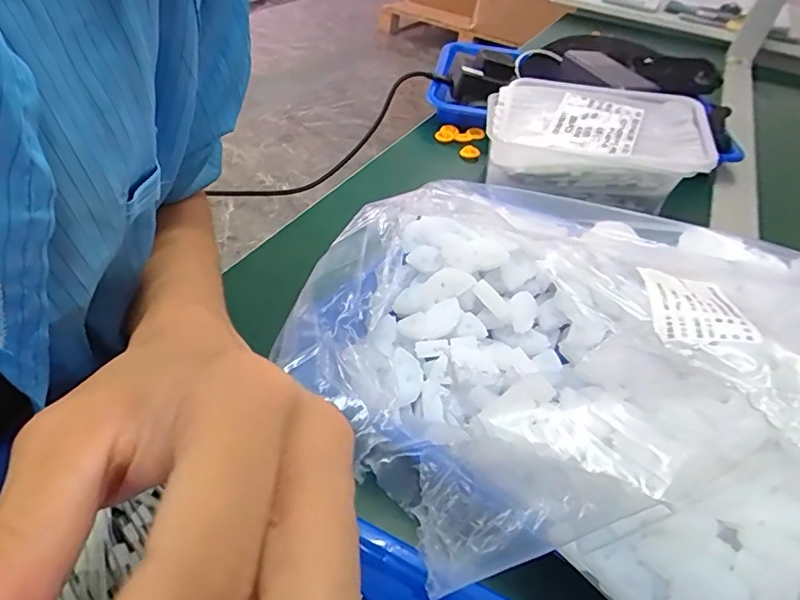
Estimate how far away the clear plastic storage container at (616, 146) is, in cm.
48.6
